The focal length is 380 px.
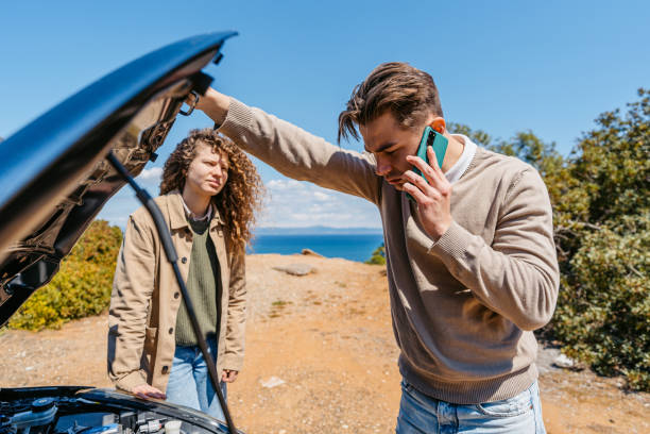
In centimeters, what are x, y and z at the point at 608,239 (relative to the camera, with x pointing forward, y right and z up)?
(554, 416, -34)

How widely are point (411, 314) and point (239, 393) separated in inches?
158

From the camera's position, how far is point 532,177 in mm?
1360

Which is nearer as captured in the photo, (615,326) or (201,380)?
(201,380)

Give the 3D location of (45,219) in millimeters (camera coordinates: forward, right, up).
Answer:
(757, -561, -5)

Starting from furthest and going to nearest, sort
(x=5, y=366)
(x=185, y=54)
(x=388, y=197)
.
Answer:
(x=5, y=366)
(x=388, y=197)
(x=185, y=54)

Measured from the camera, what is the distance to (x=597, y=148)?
691cm

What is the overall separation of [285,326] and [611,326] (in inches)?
211

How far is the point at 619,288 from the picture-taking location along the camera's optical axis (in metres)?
5.12

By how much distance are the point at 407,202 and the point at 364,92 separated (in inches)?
19.1

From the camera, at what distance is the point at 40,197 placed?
56 cm

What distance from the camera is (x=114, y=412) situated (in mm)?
1412

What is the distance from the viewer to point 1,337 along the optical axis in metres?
6.61

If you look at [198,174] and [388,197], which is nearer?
[388,197]

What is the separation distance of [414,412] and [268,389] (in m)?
3.73

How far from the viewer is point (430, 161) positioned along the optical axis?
4.27 feet

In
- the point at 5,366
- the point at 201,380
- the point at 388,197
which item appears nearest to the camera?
the point at 388,197

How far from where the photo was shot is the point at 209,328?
7.64 feet

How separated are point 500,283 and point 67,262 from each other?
9.56 m

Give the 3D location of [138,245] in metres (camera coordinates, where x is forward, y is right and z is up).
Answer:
(2.12, -1.05, -0.16)

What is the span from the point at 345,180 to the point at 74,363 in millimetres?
6039

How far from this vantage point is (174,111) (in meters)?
0.89
